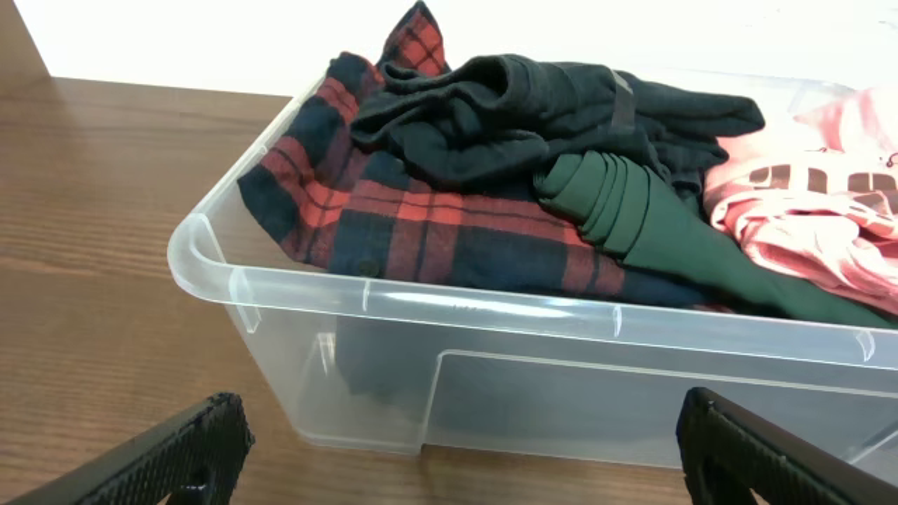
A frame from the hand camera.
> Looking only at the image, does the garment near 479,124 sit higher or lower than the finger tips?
The garment near 479,124 is higher in the image.
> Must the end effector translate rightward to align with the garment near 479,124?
yes
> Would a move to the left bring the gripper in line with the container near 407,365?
yes
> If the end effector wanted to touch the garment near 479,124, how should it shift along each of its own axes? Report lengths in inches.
The TCP reaches the garment near 479,124 after a tool-frame translation of 0.5 inches to the right, 1.4 inches up and 5.4 inches forward.
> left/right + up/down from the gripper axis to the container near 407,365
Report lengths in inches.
The gripper should go 0.7 inches to the left and 1.9 inches down.
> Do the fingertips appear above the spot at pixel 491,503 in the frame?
Yes.
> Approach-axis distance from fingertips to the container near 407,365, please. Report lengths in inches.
Roughly 2.9 inches.
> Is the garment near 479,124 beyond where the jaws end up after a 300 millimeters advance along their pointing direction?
no
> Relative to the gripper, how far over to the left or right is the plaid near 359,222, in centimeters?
4.0 centimeters to the left or so.
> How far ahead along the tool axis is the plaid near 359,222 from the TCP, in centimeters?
Approximately 11.6 centimeters.
